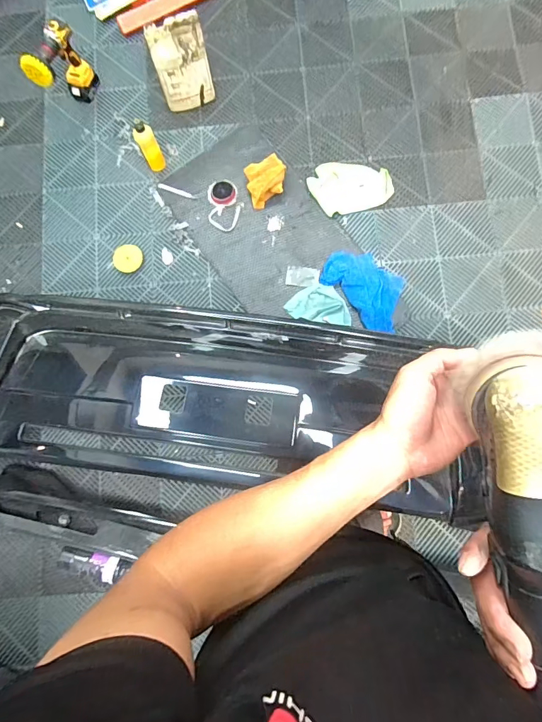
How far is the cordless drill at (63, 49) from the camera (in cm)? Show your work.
Opposite edges: (24, 53), (90, 102)
Actual span ≈ 26.8 cm
Span in the image = √((90 − 24)² + (102 − 53)²) = 82 px
Focal length ≈ 410 px
Distance = focal length × actual span / span in the image = 410 × 26.8 / 82 = 134.0 cm
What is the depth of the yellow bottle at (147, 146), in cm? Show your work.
Opposite edges: (136, 120), (162, 171)
Actual span ≈ 18.9 cm
Span in the image = √((162 − 136)² + (171 − 120)²) = 57 px
Distance = focal length × actual span / span in the image = 410 × 18.9 / 57 = 135.9 cm
